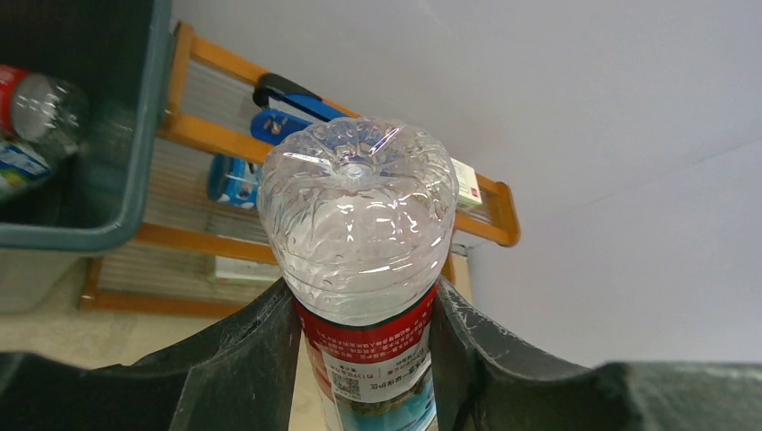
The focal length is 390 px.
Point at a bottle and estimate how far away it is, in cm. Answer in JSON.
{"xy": [43, 103], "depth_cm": 34.7}
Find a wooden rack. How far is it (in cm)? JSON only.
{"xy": [186, 129], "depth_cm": 29.3}
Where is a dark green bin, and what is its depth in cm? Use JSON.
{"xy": [96, 42], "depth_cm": 35.1}
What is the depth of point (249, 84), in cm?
36.2
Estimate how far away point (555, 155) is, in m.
0.669
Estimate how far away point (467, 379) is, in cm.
7.1
